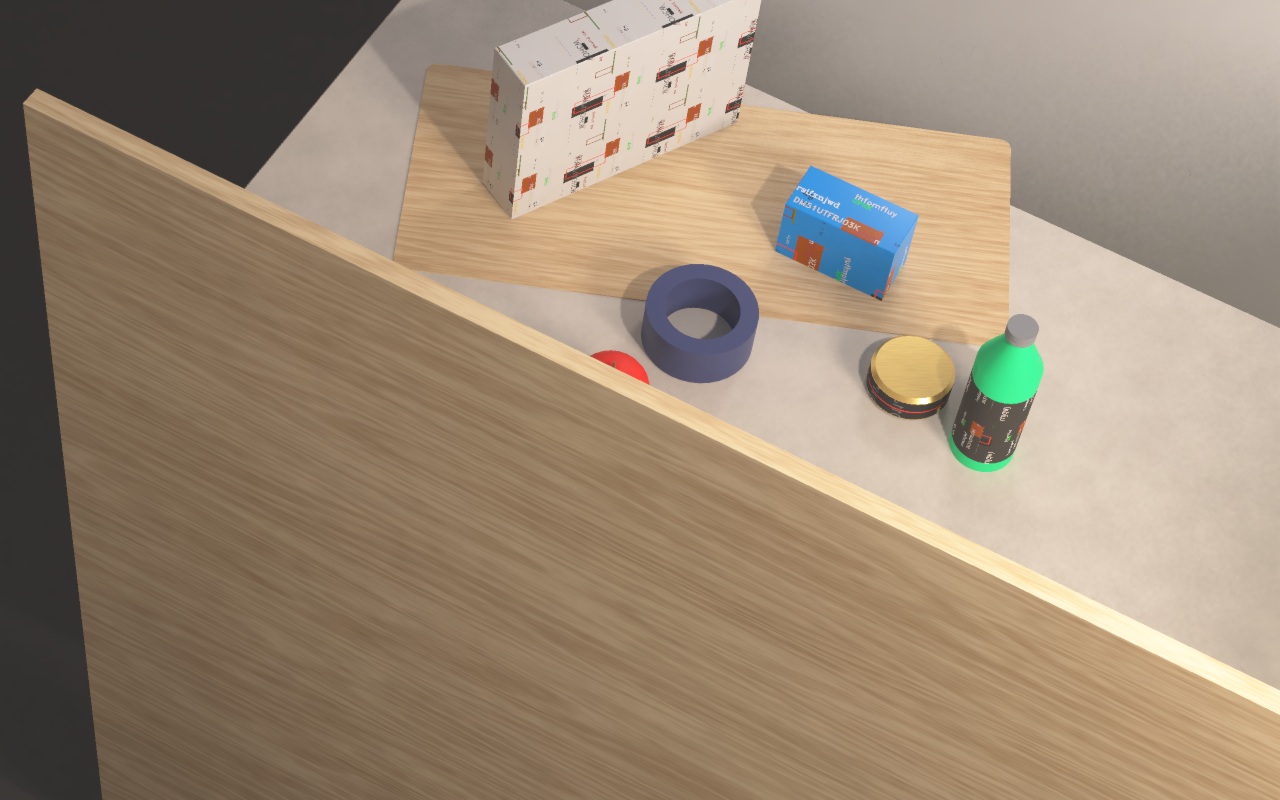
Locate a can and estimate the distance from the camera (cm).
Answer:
(910, 377), 277.9 cm

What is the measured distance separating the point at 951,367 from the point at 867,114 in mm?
726

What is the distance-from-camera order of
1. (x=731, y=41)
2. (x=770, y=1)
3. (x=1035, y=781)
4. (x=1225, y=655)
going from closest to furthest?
(x=1035, y=781)
(x=1225, y=655)
(x=731, y=41)
(x=770, y=1)

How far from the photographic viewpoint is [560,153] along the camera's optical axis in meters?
2.846

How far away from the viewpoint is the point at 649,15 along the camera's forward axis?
2.793 meters

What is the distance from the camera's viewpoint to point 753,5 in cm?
284.5

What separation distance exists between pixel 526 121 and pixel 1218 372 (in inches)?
29.58

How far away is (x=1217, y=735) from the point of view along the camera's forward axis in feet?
7.192

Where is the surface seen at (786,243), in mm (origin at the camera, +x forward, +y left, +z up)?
(2880, -150, 161)

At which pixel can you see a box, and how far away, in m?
(611, 93), 2.817 m

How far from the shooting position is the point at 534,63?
8.991 feet

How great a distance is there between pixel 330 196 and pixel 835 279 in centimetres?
52.6

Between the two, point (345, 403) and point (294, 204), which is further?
point (294, 204)

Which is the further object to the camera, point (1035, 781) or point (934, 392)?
point (934, 392)

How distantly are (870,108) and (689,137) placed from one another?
0.528 m

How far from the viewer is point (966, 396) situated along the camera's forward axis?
8.889ft

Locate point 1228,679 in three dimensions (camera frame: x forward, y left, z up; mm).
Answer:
(2148, -450, -214)

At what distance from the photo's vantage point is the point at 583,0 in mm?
3543

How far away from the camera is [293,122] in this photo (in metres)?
4.169
